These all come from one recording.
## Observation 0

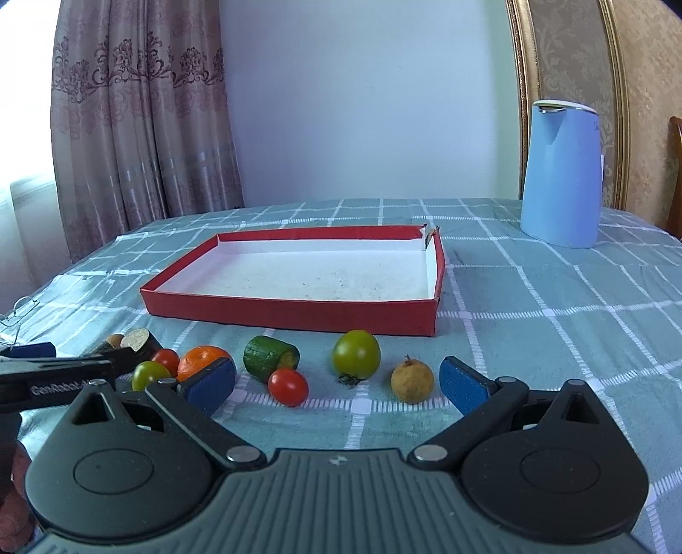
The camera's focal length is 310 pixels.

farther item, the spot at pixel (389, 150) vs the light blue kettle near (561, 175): the spot at pixel (389, 150)
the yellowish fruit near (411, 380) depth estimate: 0.19 metres
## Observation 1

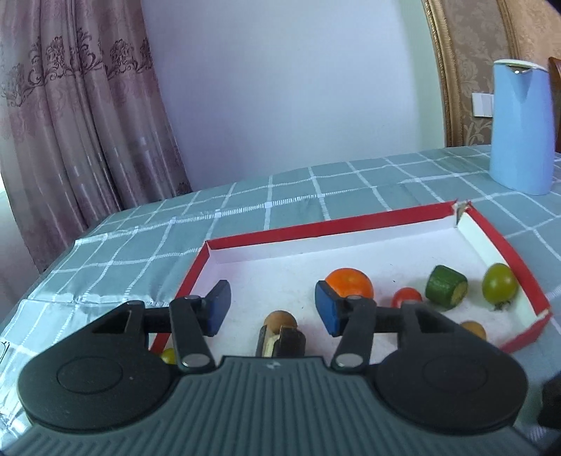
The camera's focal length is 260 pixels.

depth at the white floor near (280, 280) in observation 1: 0.26 metres
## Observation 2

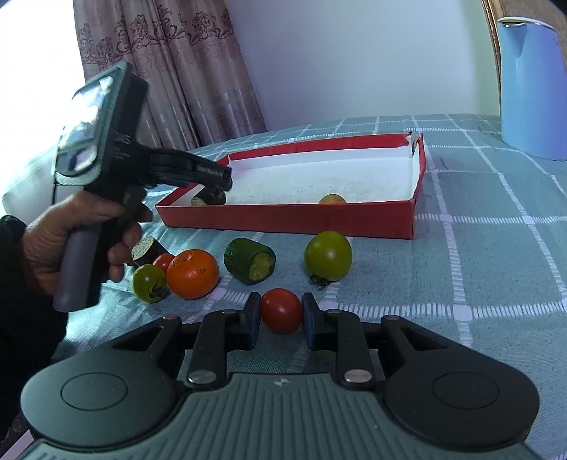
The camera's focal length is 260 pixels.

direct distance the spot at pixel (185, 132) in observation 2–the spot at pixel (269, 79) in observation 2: 0.55 metres
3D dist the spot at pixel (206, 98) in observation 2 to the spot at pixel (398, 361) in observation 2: 1.29 metres
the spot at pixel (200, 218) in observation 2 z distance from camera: 0.30 metres
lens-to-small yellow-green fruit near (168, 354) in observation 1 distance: 0.16 metres
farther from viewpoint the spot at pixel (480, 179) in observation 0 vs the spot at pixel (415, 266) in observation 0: the spot at pixel (480, 179) in observation 0
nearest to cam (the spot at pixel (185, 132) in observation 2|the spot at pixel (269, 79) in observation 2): the spot at pixel (185, 132) in observation 2
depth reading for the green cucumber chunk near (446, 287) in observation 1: 0.17 metres
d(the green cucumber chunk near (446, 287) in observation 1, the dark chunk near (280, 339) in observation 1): 0.14 metres
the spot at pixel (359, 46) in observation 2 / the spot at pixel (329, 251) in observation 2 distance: 1.11 metres
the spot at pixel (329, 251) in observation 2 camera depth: 0.17 metres
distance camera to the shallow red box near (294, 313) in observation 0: 0.27 metres
